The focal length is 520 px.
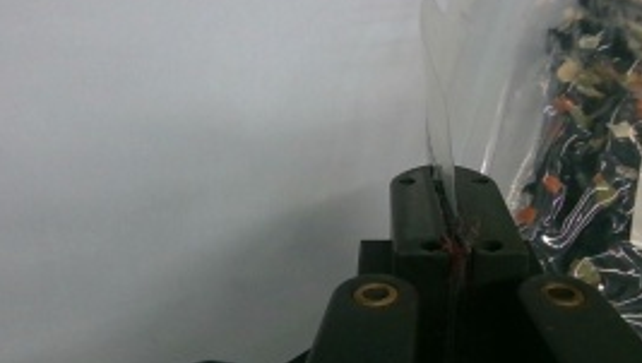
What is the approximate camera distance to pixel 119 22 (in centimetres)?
13.9

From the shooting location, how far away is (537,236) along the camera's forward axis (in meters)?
0.107

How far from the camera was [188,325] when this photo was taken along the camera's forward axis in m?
0.107

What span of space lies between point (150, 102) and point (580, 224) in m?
0.101

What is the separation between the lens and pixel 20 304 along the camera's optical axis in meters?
0.103

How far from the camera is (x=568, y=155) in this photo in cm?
11.6

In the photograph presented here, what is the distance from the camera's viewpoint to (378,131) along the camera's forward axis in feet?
0.457

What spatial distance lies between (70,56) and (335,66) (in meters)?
0.064

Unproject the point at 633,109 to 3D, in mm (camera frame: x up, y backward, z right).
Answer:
(18, -121, 77)

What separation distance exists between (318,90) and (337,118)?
0.010 metres

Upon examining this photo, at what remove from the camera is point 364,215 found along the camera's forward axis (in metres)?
0.126

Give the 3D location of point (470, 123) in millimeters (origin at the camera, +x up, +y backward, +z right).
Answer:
(16, -145, 43)

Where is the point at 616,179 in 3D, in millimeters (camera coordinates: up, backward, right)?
(1, -107, 65)

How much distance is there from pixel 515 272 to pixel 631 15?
12.1 cm

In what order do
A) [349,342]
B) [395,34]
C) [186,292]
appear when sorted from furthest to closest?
[395,34] > [186,292] > [349,342]

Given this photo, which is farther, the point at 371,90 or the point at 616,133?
the point at 371,90

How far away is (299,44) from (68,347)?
9.2 cm

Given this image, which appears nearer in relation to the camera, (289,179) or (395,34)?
(289,179)

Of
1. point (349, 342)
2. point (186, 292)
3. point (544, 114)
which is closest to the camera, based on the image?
point (349, 342)

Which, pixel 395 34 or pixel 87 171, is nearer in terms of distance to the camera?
pixel 87 171

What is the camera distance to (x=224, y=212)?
120 mm

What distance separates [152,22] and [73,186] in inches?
1.95

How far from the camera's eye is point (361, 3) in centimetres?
16.2
